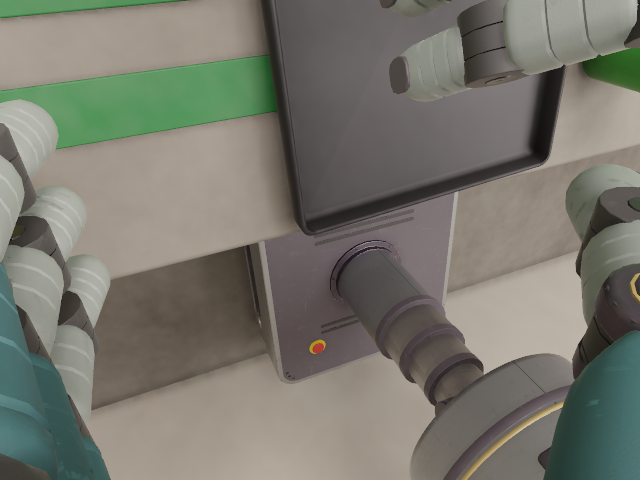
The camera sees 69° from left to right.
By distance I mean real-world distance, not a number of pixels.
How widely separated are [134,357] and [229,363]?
12.11 inches

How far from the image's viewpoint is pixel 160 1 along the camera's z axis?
0.308 metres

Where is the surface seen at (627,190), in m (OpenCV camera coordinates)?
(0.114, -0.018, 0.172)

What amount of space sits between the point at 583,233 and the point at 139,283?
126.4 cm

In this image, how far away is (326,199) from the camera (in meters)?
0.434

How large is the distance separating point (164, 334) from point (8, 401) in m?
1.425

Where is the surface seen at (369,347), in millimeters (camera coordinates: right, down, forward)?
(145, 314, 1357)

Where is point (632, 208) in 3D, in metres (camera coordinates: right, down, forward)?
(0.109, -0.011, 0.161)

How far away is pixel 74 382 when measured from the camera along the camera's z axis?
162 mm

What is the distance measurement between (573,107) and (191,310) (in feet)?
3.832

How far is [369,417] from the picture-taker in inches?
53.81

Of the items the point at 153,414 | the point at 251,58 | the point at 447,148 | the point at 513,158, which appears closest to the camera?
the point at 251,58

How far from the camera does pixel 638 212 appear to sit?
15.9 centimetres

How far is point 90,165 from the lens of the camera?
34.5 cm

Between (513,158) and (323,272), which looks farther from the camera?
(323,272)

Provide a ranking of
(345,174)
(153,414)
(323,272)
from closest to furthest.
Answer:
(345,174), (323,272), (153,414)

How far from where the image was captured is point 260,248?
3.434ft

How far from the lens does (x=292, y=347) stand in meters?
1.238

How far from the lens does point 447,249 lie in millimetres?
1278

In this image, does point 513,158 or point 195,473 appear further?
point 195,473

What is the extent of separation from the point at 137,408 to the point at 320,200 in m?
1.281

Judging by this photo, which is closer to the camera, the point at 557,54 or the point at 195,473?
the point at 557,54

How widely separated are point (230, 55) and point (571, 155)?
409 millimetres
